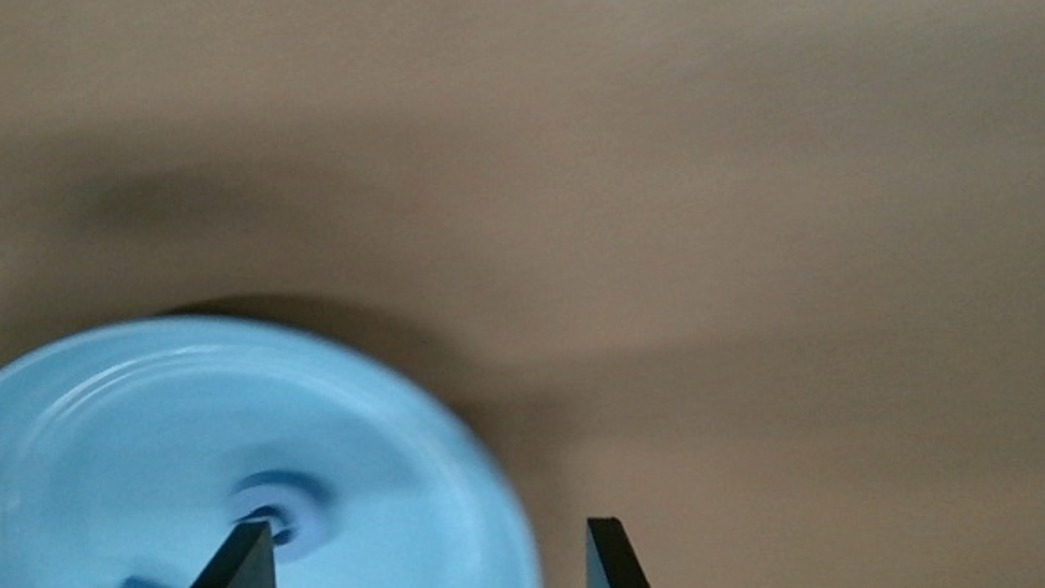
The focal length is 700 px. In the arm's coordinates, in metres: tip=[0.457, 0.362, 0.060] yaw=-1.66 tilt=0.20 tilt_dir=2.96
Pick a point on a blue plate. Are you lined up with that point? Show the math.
Blue plate: pixel (80, 488)
Going straight down, the gripper lands at: (443, 426)
Gap right in the picture ≈ -0.118 m
Gap up in the picture ≈ -0.023 m
Picture right, in the arm's axes = (cos(yaw), sin(yaw)) = (cos(-1.66), sin(-1.66)) = (-0.089, -0.996)
Picture up, in the arm's axes = (-sin(yaw), cos(yaw)) = (0.996, -0.089)
Move = gap right × picture right + gap up × picture up = -0.118 × (-0.089, -0.996) + (-0.023) × (0.996, -0.089) = (-0.012, 0.120) m
Target = tip + move = (0.457, 0.362) + (-0.012, 0.120) = (0.445, 0.482) m
Length of the move = √((-0.012)² + 0.120²) = 0.121 m
Lined up (within 0.02 m)? 0.121 ≥ 0.02, so no
